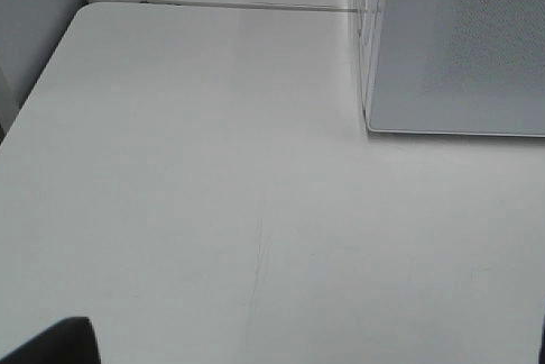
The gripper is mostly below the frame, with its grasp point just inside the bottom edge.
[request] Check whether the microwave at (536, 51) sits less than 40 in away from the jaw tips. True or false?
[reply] True.
